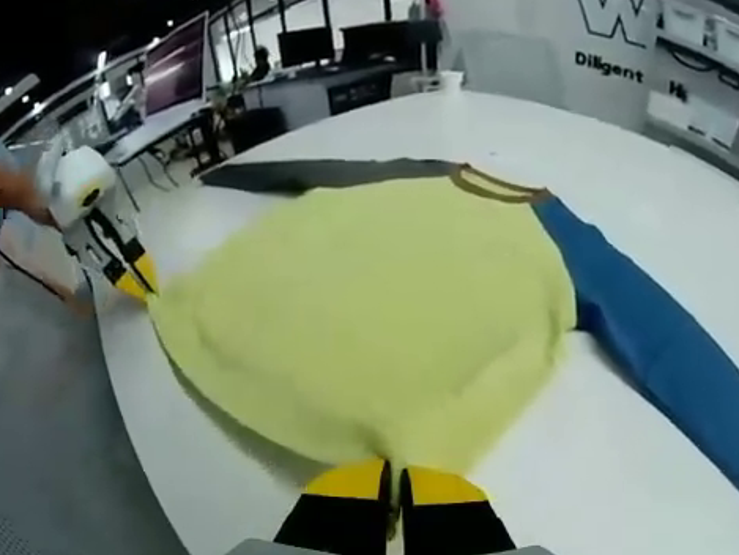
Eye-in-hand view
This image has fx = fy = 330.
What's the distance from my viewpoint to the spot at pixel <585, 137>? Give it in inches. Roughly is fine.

about 23 in

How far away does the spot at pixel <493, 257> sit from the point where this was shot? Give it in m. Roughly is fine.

about 0.29 m

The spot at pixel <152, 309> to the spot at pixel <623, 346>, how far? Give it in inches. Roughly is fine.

about 17 in

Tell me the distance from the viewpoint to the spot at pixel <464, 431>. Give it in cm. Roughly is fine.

about 17 cm

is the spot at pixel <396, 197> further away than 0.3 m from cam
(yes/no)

yes

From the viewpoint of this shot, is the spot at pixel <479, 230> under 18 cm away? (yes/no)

no

